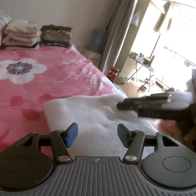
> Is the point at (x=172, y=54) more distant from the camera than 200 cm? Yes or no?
yes
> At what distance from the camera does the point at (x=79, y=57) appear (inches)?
27.4 in
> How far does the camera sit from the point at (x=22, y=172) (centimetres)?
4.2 cm
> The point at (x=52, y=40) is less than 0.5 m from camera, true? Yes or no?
no
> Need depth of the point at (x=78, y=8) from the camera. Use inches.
52.9 in
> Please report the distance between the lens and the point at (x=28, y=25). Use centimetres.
54.3 cm
